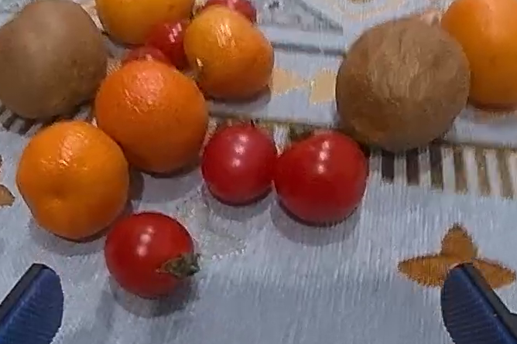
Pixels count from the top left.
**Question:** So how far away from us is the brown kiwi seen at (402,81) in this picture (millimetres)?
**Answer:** About 173 millimetres

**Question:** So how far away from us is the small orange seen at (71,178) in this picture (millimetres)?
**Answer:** About 153 millimetres

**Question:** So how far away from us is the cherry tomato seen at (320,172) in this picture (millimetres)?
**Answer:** About 159 millimetres

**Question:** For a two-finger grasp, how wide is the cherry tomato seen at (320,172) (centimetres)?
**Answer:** About 3.4 centimetres

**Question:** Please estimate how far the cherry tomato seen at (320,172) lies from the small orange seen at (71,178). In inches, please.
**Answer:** About 3.3 inches

